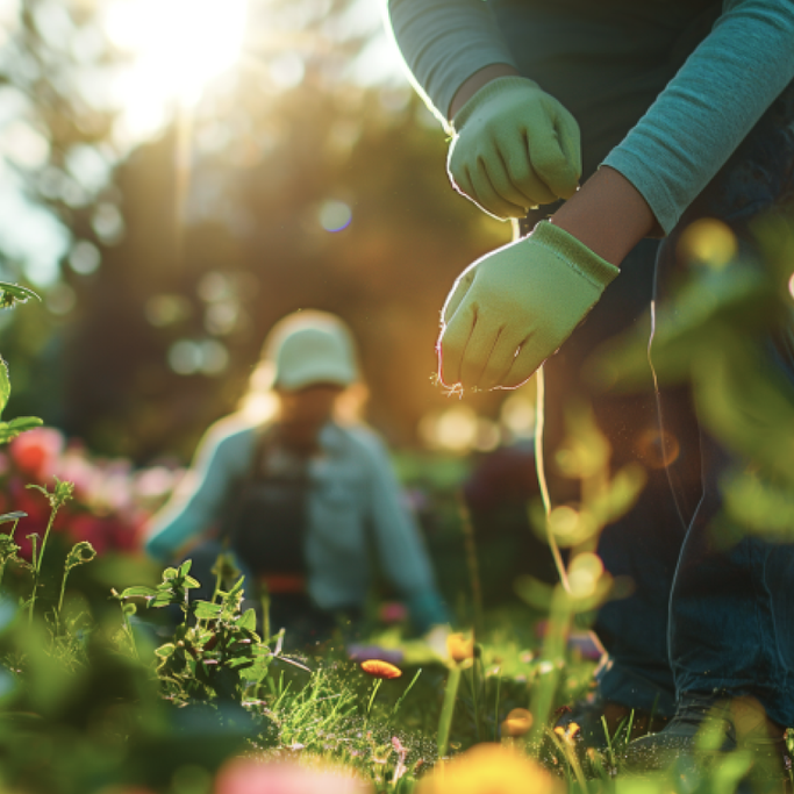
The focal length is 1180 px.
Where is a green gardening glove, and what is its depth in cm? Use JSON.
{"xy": [519, 308], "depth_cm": 101.8}
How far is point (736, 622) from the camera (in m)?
1.18
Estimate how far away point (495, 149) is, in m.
1.20
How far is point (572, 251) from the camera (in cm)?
104.3
